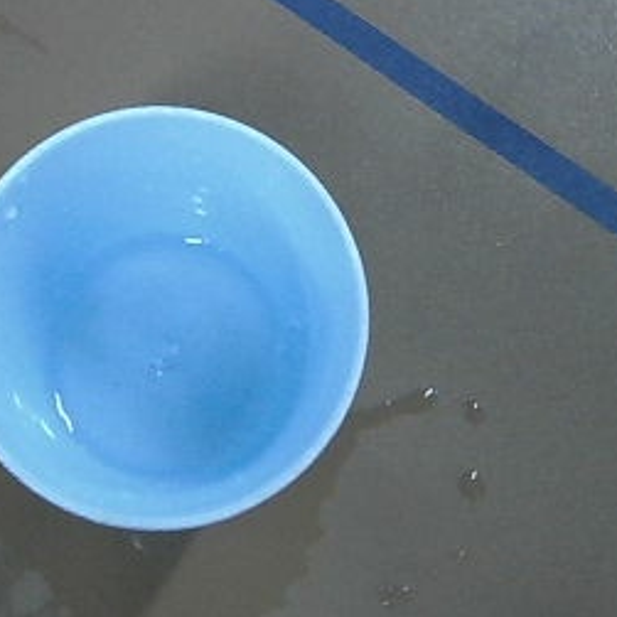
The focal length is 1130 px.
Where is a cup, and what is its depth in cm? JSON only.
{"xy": [156, 298], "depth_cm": 28.2}
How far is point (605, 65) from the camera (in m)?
0.304
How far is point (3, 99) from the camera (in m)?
0.308
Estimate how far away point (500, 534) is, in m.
0.270
